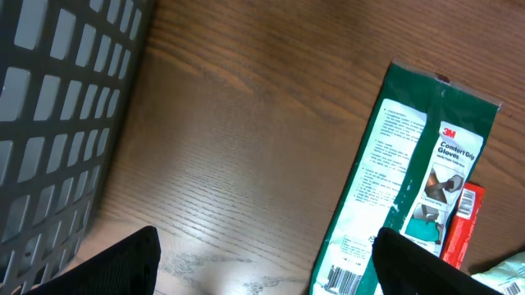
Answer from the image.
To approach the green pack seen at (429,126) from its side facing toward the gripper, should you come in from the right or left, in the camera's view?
left

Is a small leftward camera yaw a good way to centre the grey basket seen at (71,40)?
yes

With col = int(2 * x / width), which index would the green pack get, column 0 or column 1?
column 1

